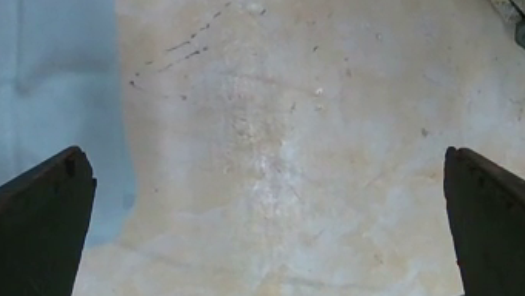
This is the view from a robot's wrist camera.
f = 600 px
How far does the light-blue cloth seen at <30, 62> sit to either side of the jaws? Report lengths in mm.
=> Left 85 mm.
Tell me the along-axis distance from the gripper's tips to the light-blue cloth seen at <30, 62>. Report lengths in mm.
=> Approximately 62 mm.
